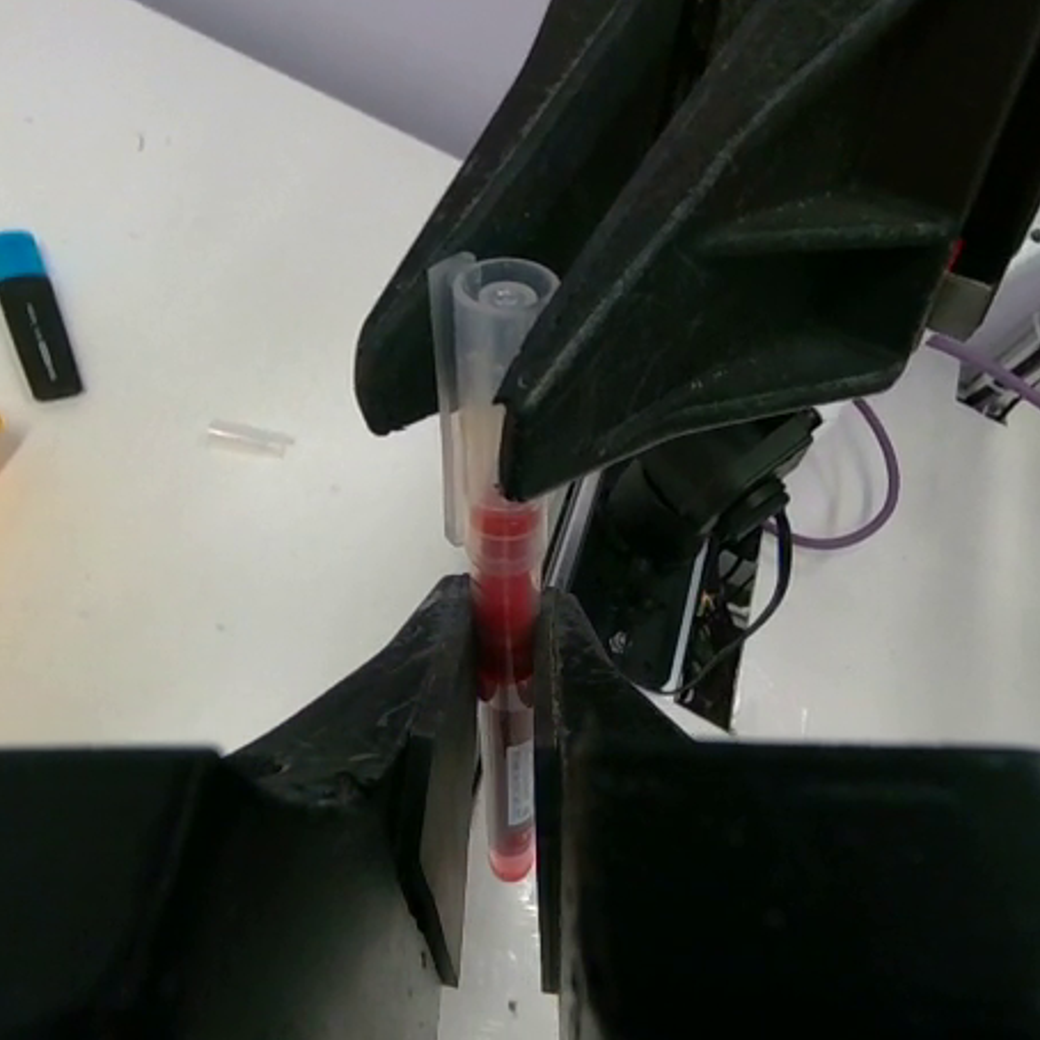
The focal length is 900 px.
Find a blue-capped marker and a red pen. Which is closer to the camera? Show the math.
Blue-capped marker: pixel (24, 289), depth ≈ 47.8 cm
Red pen: pixel (486, 301), depth ≈ 9.7 cm
Comparison: 9.7 < 47.8
Closer to the camera: red pen
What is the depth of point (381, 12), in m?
0.638
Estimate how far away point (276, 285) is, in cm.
55.4
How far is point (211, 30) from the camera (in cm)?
68.0
